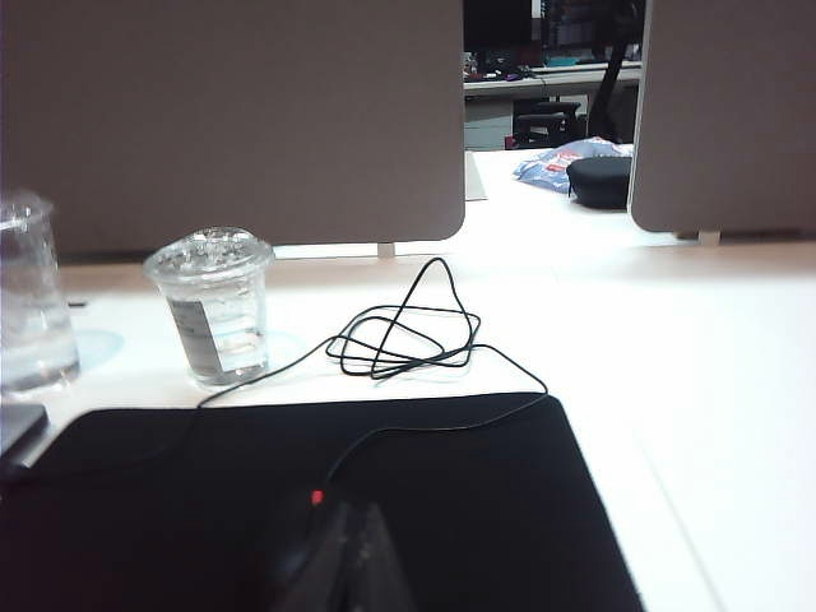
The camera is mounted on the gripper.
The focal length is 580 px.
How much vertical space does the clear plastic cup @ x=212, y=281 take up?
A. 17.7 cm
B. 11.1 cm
B
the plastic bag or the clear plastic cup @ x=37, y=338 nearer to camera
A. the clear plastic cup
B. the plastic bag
A
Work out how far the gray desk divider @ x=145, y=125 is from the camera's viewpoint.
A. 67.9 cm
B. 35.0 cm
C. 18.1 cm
A
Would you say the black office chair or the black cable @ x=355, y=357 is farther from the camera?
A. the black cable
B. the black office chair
B
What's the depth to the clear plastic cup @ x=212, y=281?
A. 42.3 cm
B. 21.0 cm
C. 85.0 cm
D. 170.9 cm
A
